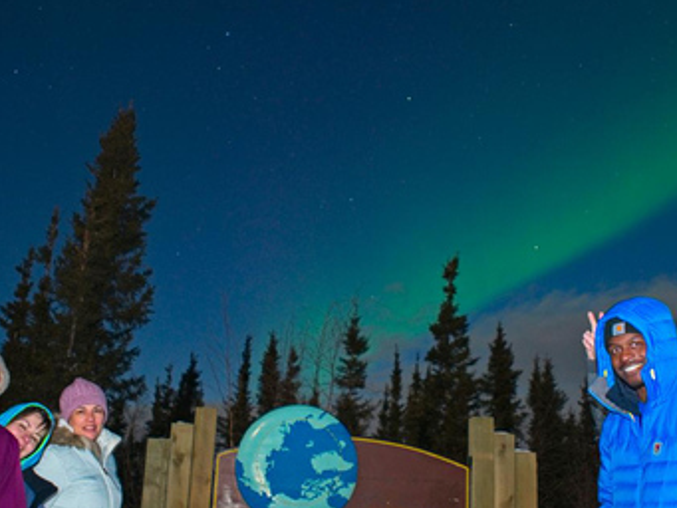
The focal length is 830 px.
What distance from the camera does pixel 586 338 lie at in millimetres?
3160

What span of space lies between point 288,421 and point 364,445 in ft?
2.60

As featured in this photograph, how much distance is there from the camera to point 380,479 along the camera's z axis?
7.84 meters

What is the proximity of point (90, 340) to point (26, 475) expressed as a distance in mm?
21329

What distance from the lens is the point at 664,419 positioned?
264 cm

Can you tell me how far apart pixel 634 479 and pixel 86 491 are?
2.49 meters

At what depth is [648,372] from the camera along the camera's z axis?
2706 millimetres

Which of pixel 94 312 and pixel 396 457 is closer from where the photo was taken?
pixel 396 457

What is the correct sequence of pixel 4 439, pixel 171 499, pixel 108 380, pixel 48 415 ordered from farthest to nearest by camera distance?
pixel 108 380 > pixel 171 499 > pixel 48 415 > pixel 4 439

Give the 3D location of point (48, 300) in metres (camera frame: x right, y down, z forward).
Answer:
(-9.58, 1.59, 27.89)

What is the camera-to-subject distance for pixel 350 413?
26.8 meters

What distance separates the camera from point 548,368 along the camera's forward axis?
51.8m

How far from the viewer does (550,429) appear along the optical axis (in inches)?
1795

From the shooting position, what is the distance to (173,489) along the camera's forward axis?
7473mm

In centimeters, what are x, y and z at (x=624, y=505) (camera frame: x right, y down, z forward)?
(96, 84, 273)

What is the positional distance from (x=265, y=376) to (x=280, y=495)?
10690 mm

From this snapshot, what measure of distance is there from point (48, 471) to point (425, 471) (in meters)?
4.68

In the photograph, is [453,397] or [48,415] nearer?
[48,415]

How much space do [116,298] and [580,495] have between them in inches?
573

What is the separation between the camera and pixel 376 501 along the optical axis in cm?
779

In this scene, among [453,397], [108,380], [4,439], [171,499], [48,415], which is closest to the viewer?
[4,439]

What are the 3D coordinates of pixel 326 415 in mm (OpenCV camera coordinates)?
(-107, 1555, 7905)

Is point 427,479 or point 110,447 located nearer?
point 110,447
